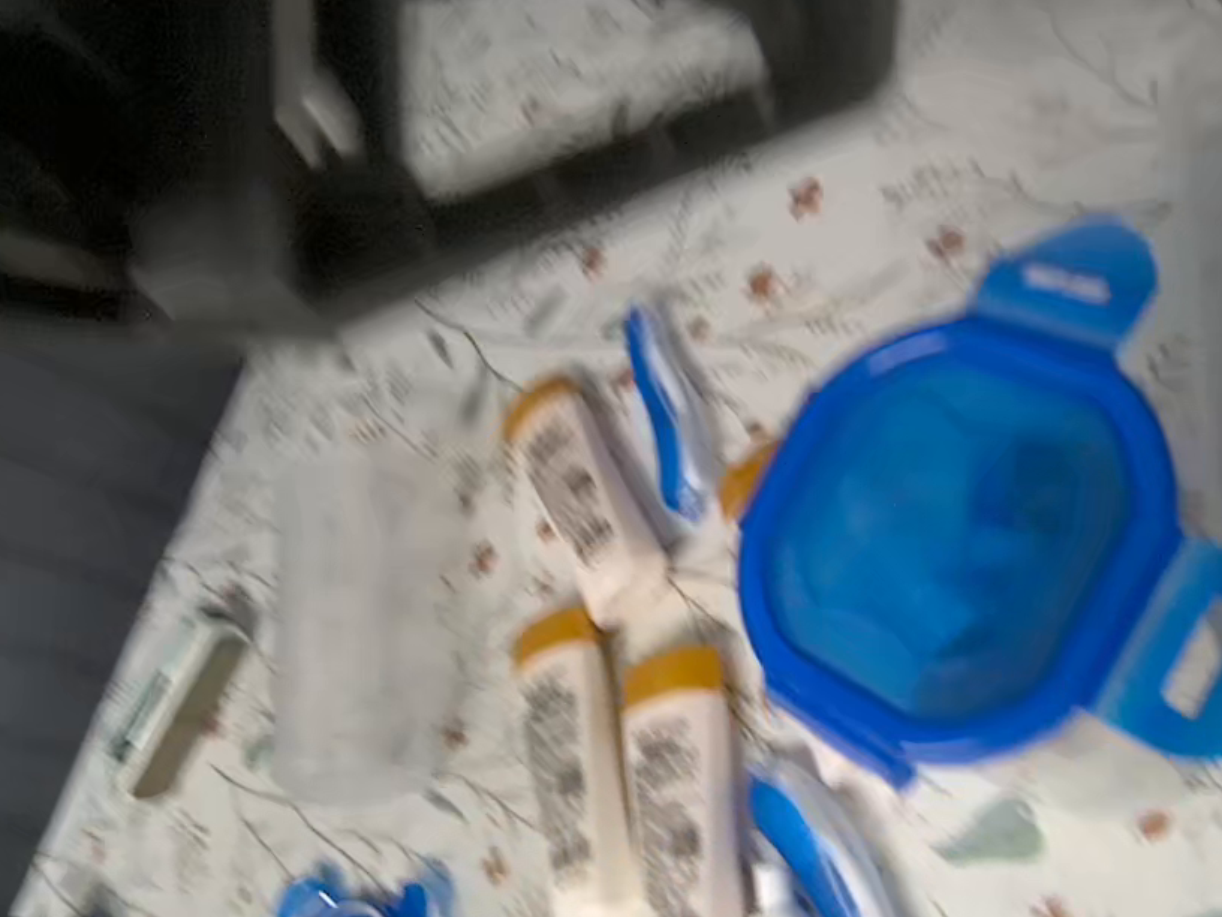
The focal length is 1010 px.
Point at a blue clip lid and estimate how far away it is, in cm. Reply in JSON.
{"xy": [963, 544], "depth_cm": 19.6}
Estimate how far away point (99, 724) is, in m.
0.652
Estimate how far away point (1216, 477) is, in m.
0.309
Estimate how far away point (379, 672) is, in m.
0.508
